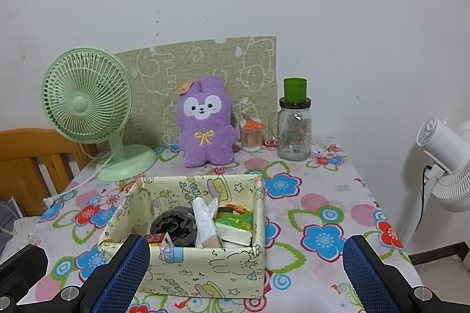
Approaching the purple plush toy to sweep it over to the green desk fan: come at it from the left or right, in camera terms?
Answer: Right
If the green desk fan were pushed straight away from the purple plush toy, which way would it move from the camera's view, left or right?
Answer: Left
